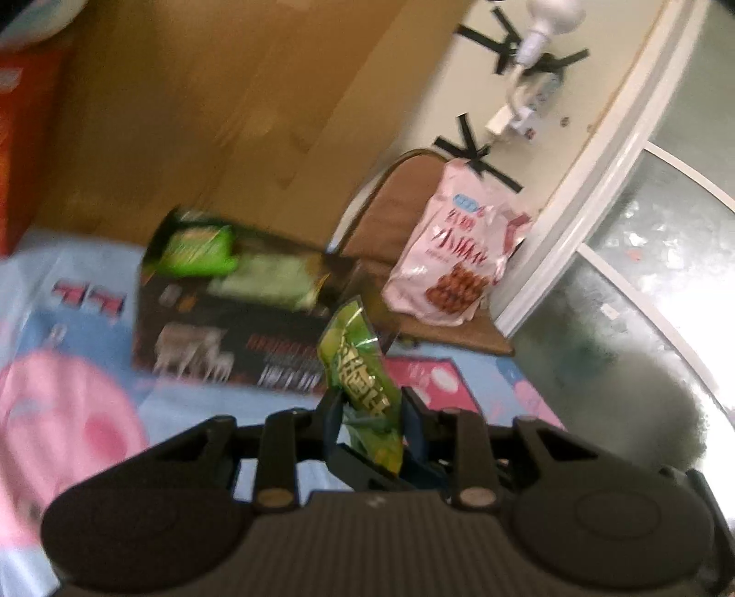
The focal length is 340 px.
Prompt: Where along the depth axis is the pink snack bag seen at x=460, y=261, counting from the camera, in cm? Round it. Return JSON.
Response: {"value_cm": 45}

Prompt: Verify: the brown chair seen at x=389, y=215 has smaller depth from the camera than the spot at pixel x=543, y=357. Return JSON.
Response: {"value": true}

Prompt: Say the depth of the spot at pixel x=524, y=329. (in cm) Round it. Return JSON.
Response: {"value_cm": 66}

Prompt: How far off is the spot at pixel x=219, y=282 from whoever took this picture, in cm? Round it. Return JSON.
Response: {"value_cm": 21}

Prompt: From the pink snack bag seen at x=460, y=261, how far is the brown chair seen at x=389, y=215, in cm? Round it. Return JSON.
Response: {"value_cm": 12}

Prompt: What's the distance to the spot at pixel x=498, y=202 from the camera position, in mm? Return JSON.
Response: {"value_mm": 439}

